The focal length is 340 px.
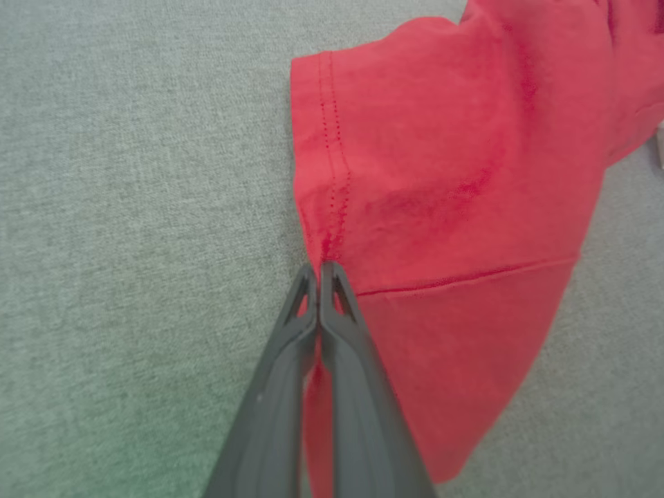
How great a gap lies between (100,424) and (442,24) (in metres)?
0.20

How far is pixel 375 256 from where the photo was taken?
0.12 metres

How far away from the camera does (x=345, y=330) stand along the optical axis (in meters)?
0.08

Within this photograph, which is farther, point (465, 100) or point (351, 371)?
point (465, 100)

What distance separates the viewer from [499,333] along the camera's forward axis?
12.2cm

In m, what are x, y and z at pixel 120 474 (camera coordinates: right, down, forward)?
(-0.058, 0.062, 0.084)

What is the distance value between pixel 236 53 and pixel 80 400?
15.9cm

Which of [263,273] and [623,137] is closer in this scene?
[263,273]

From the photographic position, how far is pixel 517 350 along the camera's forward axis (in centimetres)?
12.1

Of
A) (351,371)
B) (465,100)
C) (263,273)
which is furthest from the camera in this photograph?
(465,100)

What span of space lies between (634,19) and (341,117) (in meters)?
0.16

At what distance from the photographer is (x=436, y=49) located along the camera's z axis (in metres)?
0.14

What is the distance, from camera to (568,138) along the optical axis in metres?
0.14

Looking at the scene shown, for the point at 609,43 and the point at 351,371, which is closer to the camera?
the point at 351,371

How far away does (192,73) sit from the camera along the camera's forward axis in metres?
0.15

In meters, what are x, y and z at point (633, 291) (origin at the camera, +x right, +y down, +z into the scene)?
(0.135, 0.019, 0.149)

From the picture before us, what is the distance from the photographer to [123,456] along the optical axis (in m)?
0.09

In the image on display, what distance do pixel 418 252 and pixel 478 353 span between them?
4.2 cm

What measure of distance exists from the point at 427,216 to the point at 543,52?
8.9 cm

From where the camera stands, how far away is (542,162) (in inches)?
5.37

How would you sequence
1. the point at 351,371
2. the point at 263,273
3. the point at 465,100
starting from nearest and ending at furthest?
the point at 351,371
the point at 263,273
the point at 465,100

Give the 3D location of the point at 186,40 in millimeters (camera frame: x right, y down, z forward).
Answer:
(-71, -102, 161)

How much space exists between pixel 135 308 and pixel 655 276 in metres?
0.22
